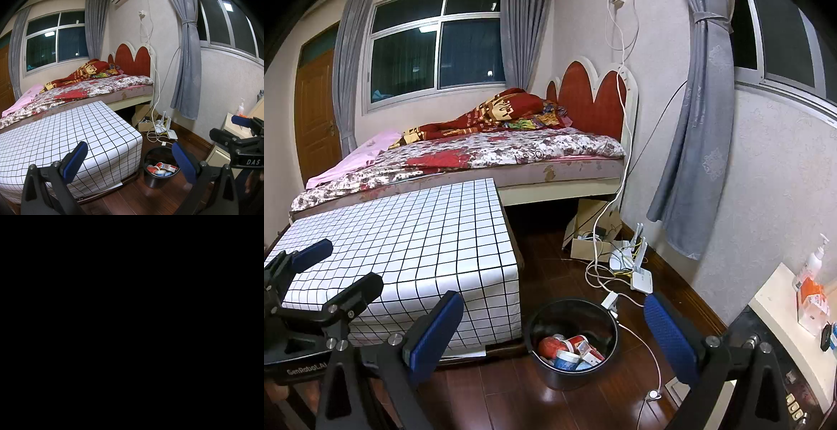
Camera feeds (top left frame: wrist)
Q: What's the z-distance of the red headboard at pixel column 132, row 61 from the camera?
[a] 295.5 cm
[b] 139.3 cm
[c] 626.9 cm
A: [b]
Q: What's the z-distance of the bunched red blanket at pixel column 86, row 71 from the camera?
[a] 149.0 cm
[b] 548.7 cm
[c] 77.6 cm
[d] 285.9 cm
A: [a]
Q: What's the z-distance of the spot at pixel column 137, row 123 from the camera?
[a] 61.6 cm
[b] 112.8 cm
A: [b]
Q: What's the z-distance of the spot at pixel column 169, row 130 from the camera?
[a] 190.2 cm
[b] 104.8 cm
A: [b]
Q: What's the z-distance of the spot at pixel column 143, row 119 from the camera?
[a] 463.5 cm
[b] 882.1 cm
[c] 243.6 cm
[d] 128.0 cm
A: [d]
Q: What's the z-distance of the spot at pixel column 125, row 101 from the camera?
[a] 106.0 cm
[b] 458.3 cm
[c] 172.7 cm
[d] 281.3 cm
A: [a]
